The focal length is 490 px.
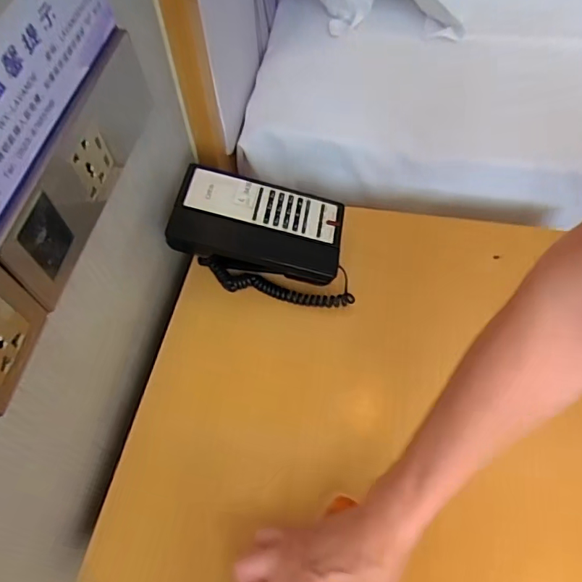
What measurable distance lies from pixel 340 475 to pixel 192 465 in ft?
0.534

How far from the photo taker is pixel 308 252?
574mm

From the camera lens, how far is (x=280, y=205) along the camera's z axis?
1.955ft

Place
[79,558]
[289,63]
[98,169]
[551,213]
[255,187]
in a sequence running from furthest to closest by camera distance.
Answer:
[289,63] → [551,213] → [255,187] → [79,558] → [98,169]

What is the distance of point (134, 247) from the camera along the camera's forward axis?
0.542 metres

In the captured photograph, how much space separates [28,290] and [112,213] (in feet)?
0.503

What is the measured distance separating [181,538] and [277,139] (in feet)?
1.784

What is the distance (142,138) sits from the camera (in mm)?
514

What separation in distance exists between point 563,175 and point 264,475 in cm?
55.3

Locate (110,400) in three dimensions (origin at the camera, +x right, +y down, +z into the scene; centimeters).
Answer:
(-19.6, 11.9, 52.8)

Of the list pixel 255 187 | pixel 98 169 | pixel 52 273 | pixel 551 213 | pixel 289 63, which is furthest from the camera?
pixel 289 63

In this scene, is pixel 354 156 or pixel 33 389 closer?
pixel 33 389

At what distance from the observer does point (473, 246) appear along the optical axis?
24.95 inches

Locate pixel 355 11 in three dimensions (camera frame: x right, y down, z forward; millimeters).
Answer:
(103, -450, 781)

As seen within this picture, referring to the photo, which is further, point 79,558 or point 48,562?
point 79,558

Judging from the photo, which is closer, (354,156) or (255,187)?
(255,187)

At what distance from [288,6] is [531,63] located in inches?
16.13

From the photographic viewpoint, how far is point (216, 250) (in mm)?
556

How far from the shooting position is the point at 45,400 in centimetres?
41.1

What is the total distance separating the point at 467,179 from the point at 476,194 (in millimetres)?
28

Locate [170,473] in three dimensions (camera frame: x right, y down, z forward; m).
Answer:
(-0.118, 0.178, 0.474)

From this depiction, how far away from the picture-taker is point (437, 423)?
36.5cm

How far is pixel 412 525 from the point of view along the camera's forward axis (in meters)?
0.368
